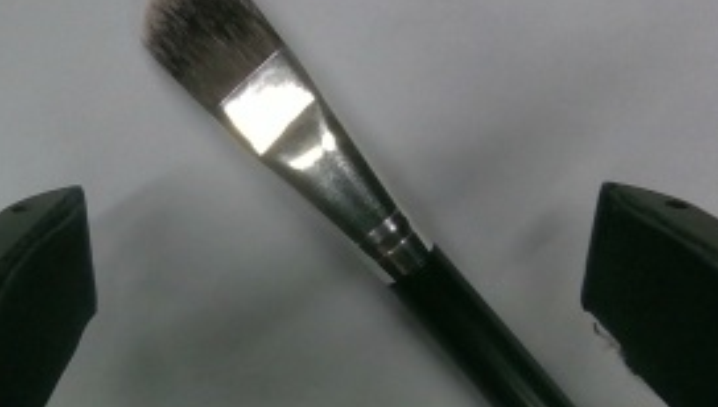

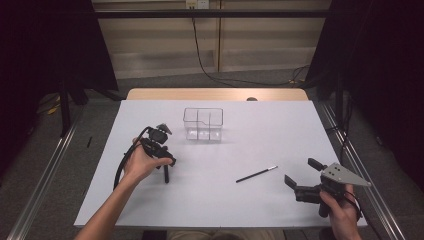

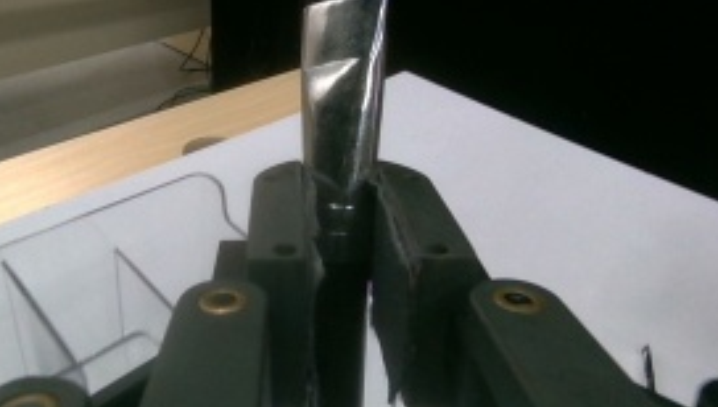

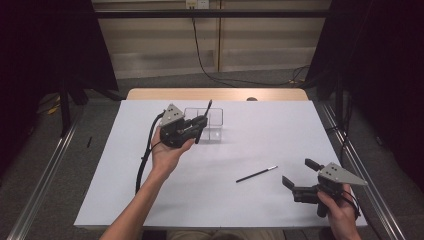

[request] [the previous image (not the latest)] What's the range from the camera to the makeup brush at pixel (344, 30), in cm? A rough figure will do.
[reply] Roughly 8cm
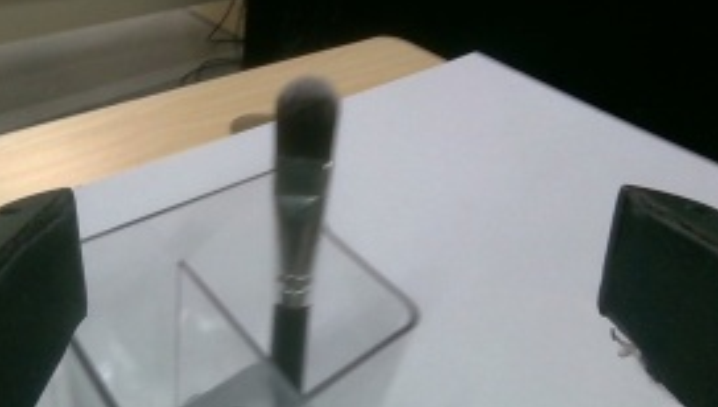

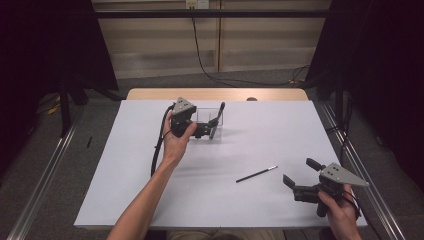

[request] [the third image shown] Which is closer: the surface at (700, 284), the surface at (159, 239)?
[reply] The surface at (159, 239)
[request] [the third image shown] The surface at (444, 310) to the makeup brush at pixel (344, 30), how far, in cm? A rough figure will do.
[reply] Roughly 4cm
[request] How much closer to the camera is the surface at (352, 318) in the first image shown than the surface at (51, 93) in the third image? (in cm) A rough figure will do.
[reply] 155cm
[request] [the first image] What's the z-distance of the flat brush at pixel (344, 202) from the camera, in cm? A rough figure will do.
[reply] Roughly 11cm
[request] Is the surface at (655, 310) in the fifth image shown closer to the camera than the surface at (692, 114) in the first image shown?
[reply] Yes
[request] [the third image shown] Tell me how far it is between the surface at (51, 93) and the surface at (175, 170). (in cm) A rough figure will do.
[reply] Roughly 154cm
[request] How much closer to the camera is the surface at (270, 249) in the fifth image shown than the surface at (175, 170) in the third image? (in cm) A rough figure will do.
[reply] 22cm
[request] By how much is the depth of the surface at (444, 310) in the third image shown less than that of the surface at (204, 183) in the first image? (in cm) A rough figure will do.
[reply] 3cm
